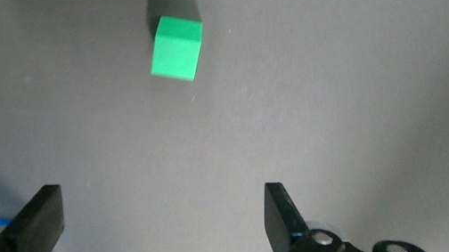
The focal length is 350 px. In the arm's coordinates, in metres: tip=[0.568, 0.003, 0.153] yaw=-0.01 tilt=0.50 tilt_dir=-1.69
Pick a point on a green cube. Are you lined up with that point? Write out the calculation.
Green cube: at (176, 47)
Spot straight below the gripper: (181, 68)
Error right in the image ≈ -0.003 m
Error up in the image ≈ 0.018 m
Image right, in the arm's axes = (cos(yaw), sin(yaw)) = (cos(-0.01), sin(-0.01)) = (1.000, -0.010)
Image up, in the arm's axes = (-sin(yaw), cos(yaw)) = (0.010, 1.000)
Move = error right × image right + error up × image up = -0.003 × (1.000, -0.010) + 0.018 × (0.010, 1.000) = (-0.003, 0.018) m
New position = tip + move = (0.568, 0.003) + (-0.003, 0.018) = (0.565, 0.021) m
Length of the move = √((-0.003)² + 0.018²) = 0.018 m
Lined up (within 0.02 m)? 0.018 < 0.02, so yes
